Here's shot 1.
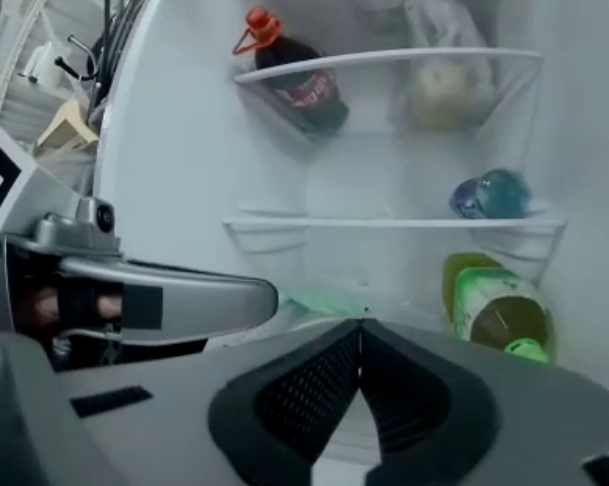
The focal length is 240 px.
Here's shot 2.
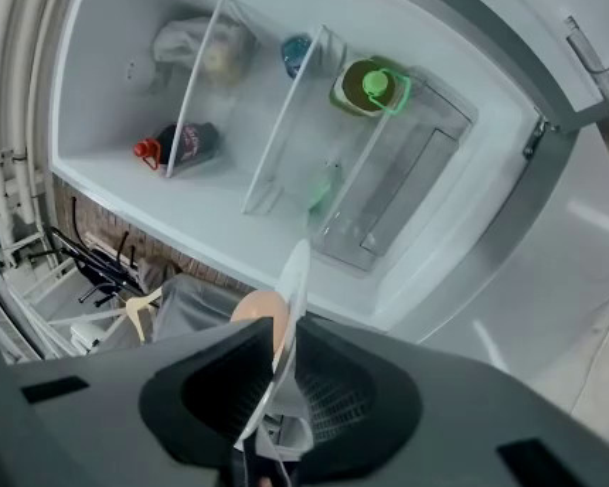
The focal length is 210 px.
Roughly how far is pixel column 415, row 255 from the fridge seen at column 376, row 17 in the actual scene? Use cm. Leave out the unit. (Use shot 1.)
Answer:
50.0
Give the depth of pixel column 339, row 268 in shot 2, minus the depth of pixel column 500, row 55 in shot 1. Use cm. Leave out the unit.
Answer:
30.8
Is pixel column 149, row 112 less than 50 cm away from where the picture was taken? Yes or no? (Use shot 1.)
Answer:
yes
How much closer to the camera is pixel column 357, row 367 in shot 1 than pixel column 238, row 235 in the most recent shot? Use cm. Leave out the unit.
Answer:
29.5
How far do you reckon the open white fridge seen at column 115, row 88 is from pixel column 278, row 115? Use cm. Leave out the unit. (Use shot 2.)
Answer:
45.6
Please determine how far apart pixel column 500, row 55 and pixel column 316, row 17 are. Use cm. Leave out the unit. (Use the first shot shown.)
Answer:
36.3
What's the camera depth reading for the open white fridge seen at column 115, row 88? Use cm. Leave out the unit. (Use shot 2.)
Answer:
31.0
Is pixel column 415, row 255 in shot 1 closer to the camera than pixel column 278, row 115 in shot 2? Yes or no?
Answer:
yes
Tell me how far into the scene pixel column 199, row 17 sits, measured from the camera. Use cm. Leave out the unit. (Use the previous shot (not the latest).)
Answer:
21.2
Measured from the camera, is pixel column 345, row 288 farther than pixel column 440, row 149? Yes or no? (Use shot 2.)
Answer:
yes
